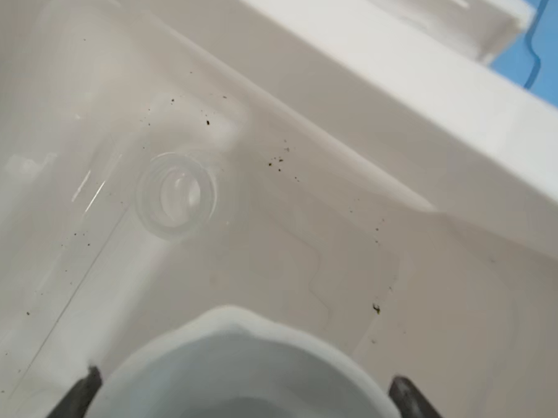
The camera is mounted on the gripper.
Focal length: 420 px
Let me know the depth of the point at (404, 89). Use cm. 7.6
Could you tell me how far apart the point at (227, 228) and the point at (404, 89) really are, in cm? 18.3
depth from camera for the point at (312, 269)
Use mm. 245
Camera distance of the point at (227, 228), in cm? 24.9
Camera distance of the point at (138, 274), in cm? 25.3
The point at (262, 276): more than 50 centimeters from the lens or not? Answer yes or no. No
